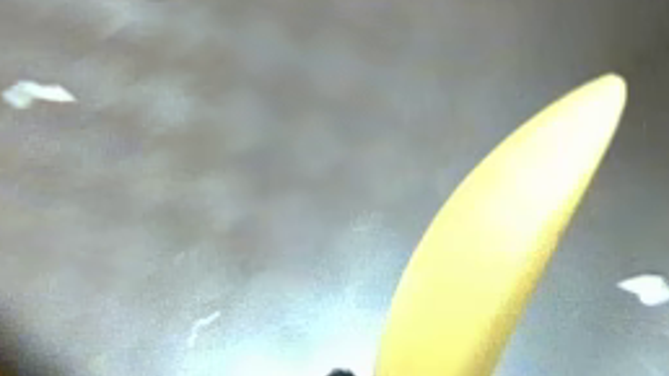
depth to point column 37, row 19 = 197 mm
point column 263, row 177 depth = 181 mm
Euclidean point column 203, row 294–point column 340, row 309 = 32 mm
